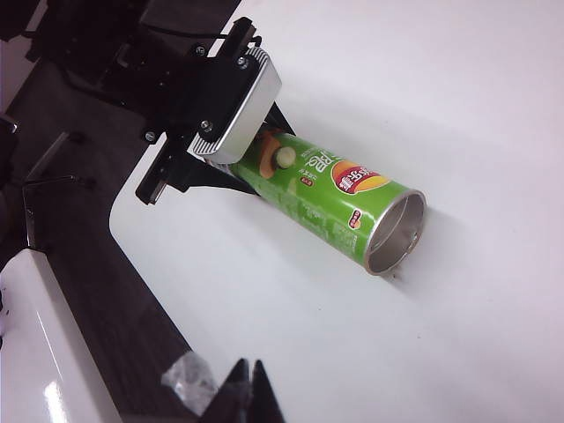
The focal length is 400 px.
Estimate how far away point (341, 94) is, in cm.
41.2
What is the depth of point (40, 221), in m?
2.40
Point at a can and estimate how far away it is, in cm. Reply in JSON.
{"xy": [367, 215], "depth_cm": 24.2}
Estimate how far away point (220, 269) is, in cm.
42.3
